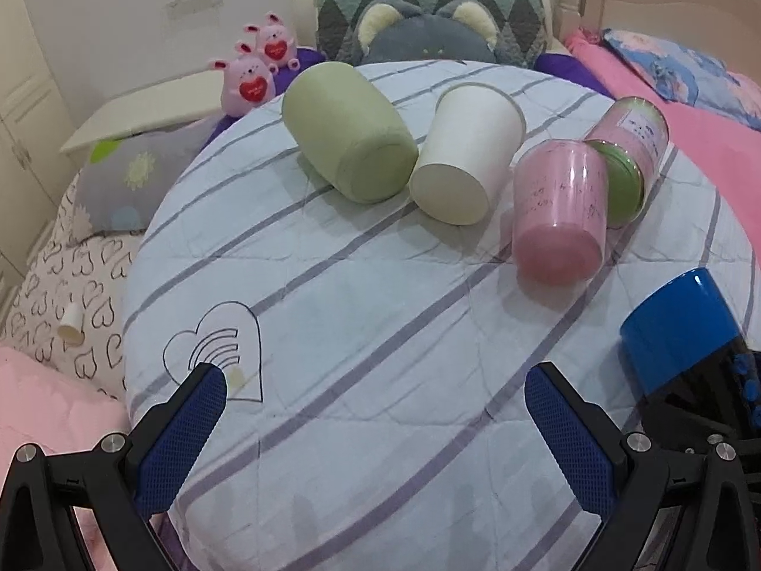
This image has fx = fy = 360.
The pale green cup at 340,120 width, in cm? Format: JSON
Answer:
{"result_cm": 7.0}
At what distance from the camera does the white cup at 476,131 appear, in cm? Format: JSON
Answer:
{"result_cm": 21.1}
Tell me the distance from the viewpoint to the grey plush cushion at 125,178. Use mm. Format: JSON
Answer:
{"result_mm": 842}
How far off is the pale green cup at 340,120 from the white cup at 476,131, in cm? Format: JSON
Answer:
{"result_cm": 8.8}
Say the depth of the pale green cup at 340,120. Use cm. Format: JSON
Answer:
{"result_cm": 22.2}
